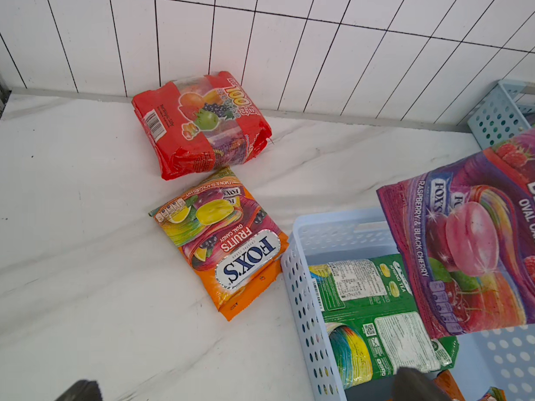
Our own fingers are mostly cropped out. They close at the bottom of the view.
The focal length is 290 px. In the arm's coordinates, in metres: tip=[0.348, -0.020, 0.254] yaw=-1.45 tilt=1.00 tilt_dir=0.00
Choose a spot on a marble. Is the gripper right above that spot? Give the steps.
Marble: at (69, 295)
Where the gripper would land: (185, 399)
Error right in the picture ≈ -0.135 m
Error up in the picture ≈ 0.094 m
Picture right, in the arm's axes = (cos(yaw), sin(yaw)) = (cos(-1.45), sin(-1.45)) = (0.121, -0.993)
Picture up, in the arm's axes = (-sin(yaw), cos(yaw)) = (0.993, 0.121)
Move = error right * picture right + error up * picture up = -0.135 * (0.121, -0.993) + 0.094 * (0.993, 0.121) = (0.077, 0.145) m
New position = tip + move = (0.348, -0.020) + (0.077, 0.145) = (0.425, 0.125) m
Length of the move = sqrt(0.077^2 + 0.145^2) = 0.164 m
Lined up (within 0.02 m)? 0.164 >= 0.02, so no
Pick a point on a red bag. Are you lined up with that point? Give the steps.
Red bag: at (205, 126)
Where the gripper would land: (185, 399)
Error right in the picture ≈ 0.002 m
Error up in the picture ≈ 0.300 m
Picture right, in the arm's axes = (cos(yaw), sin(yaw)) = (cos(-1.45), sin(-1.45)) = (0.121, -0.993)
Picture up, in the arm's axes = (-sin(yaw), cos(yaw)) = (0.993, 0.121)
Move = error right * picture right + error up * picture up = 0.002 * (0.121, -0.993) + 0.300 * (0.993, 0.121) = (0.298, 0.034) m
New position = tip + move = (0.348, -0.020) + (0.298, 0.034) = (0.646, 0.014) m
Length of the move = sqrt(0.298^2 + 0.034^2) = 0.300 m
Lined up (within 0.02 m)? 0.300 >= 0.02, so no
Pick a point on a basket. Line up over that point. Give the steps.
Basket: at (511, 359)
Where the gripper would land: (185, 399)
Error right in the picture ≈ 0.362 m
Error up in the picture ≈ 0.037 m
Picture right, in the arm's axes = (cos(yaw), sin(yaw)) = (cos(-1.45), sin(-1.45)) = (0.121, -0.993)
Picture up, in the arm's axes = (-sin(yaw), cos(yaw)) = (0.993, 0.121)
Move = error right * picture right + error up * picture up = 0.362 * (0.121, -0.993) + 0.037 * (0.993, 0.121) = (0.081, -0.355) m
New position = tip + move = (0.348, -0.020) + (0.081, -0.355) = (0.429, -0.375) m
Length of the move = sqrt(0.081^2 + (-0.355)^2) = 0.364 m
Lined up already (within 0.02 m)? 0.364 >= 0.02, so no
